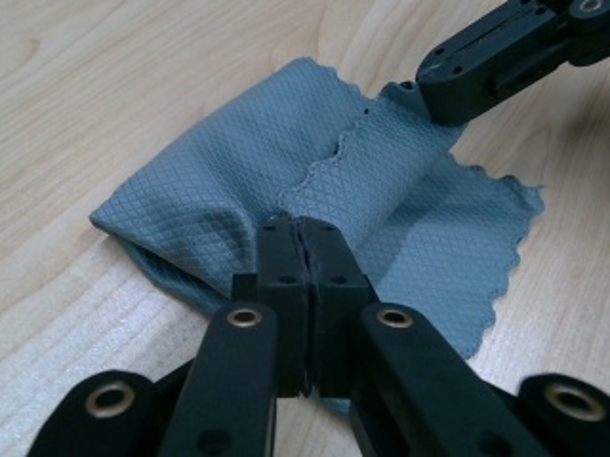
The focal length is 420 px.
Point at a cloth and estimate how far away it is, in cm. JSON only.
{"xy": [250, 160], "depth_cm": 12.7}
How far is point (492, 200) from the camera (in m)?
0.167
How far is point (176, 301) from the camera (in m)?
0.137
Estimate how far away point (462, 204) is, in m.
0.165
